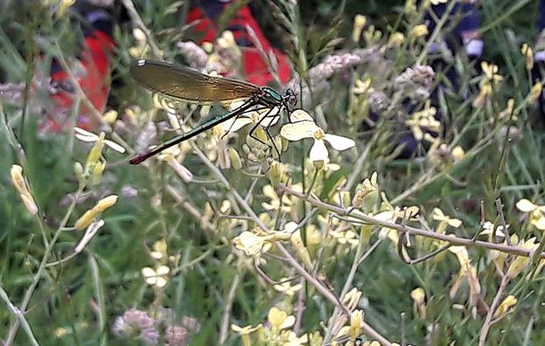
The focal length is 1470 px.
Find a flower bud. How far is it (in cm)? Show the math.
Pixel: (23, 189)
Opposite edges: (12, 165), (34, 214)
Span in pixels = √((34 − 12)² + (214 − 165)²) = 54 px
Physical span ≈ 1.4 cm
Distance = focal length × physical span ÷ span in pixels = 1470 × 1.4 ÷ 54 = 38.1 cm
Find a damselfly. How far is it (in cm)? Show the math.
Pixel: (205, 95)
Opposite edges: (131, 74), (294, 102)
Span in pixels = √((294 − 131)² + (102 − 74)²) = 165 px
Physical span ≈ 4.6 cm
Distance = focal length × physical span ÷ span in pixels = 1470 × 4.6 ÷ 165 = 41.0 cm
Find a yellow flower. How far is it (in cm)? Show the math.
Pixel: (315, 133)
Opposite edges: (289, 123), (345, 149)
Span in pixels = √((345 − 289)² + (149 − 123)²) = 62 px
Physical span ≈ 1.6 cm
Distance = focal length × physical span ÷ span in pixels = 1470 × 1.6 ÷ 62 = 37.9 cm
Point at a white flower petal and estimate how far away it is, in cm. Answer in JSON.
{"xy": [298, 130], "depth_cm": 36.5}
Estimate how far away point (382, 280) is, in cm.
50.9
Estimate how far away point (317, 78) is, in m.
0.460
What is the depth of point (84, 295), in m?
0.481
